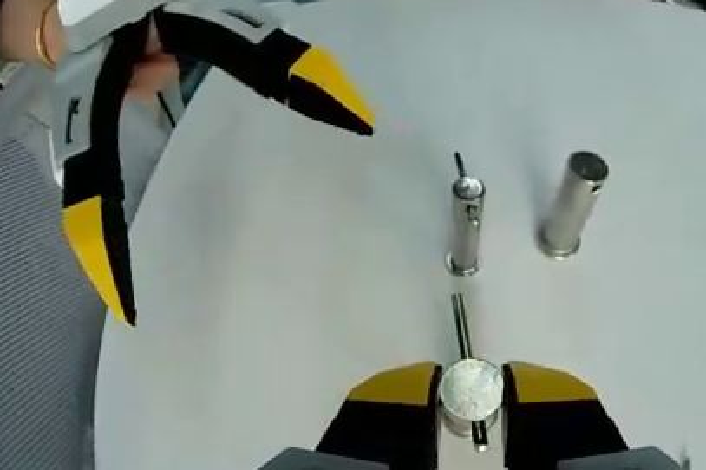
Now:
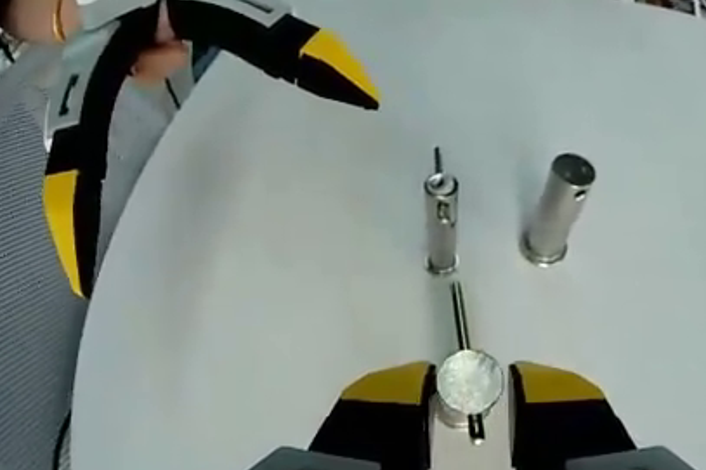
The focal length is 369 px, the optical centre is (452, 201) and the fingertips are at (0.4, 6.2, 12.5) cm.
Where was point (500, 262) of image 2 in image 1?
[516, 258]
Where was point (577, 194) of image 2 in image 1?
[592, 189]
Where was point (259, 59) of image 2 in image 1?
[248, 77]
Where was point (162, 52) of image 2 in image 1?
[153, 65]
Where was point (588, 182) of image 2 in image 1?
[602, 178]
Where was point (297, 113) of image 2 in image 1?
[296, 126]
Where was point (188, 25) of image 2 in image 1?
[176, 40]
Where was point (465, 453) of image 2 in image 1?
[473, 458]
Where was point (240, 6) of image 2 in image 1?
[227, 20]
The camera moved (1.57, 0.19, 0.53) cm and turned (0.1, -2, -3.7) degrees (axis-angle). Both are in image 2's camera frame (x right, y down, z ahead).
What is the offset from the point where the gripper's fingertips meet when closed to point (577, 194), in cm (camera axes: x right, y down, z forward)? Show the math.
In image 1: (592, 189)
Lens distortion: too large to triangulate
Depth by eye ~ 15.0 cm
Right of the camera = (x - centre x) * depth / focal length = (577 - 452) * 15.0 / 369 = 5.1 cm
Down from the camera = (y - centre y) * depth / focal length = (194 - 201) * 15.0 / 369 = -0.3 cm
Offset = (right, down, depth) - fingertips = (5.1, -0.3, 15.0) - (0.4, 6.2, 12.5) = (4.7, -6.5, 2.5) cm
Between the fingers? no
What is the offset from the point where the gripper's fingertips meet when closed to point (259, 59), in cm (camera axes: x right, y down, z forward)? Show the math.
In image 1: (248, 77)
Lens distortion: too large to triangulate
Depth by eye ~ 15.8 cm
Right of the camera ~ -9.8 cm
Down from the camera ~ -7.1 cm
Offset = (right, down, depth) - fingertips = (-9.8, -7.1, 15.8) - (0.4, 6.2, 12.5) = (-10.2, -13.3, 3.3) cm
Between the fingers? no
